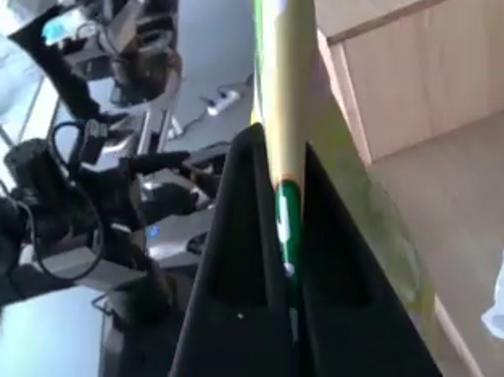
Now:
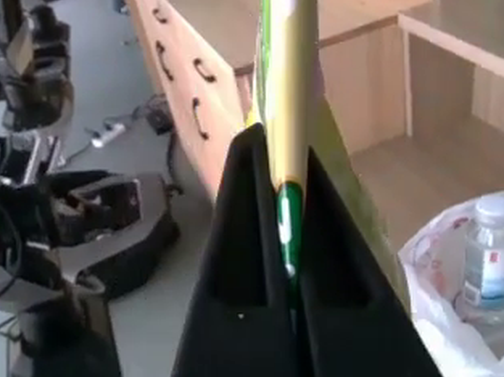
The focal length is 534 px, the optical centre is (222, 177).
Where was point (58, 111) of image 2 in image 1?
[163, 85]
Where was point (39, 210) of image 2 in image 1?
[118, 194]
